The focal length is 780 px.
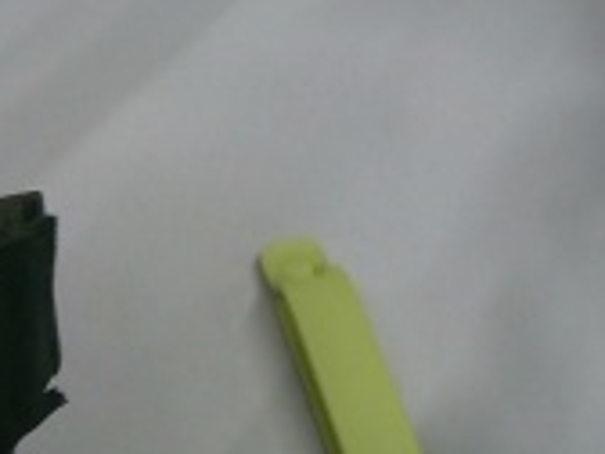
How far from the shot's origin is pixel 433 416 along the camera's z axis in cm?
14.7

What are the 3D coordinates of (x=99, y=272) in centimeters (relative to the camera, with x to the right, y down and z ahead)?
(-3.9, 0.9, 15.5)

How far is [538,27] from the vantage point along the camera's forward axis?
0.696 ft

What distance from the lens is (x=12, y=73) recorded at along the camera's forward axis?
18.1cm

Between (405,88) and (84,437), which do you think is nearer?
(84,437)

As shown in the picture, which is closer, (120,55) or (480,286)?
(480,286)

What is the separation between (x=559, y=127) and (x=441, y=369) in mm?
76

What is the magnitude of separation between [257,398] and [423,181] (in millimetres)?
64

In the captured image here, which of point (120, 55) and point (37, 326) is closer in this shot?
point (37, 326)

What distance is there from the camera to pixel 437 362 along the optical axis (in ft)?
0.50

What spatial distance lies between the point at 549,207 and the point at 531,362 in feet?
0.13

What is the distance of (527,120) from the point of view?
192 mm

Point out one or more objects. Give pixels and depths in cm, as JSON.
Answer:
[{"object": "small yellow-green plastic bar", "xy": [358, 408], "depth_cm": 13.3}]

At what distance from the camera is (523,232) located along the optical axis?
0.17 m

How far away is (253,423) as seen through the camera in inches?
5.61

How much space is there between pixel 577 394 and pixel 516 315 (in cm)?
2.0

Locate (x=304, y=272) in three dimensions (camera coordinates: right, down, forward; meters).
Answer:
(0.001, 0.009, 0.154)

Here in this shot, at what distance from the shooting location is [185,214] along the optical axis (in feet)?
0.54
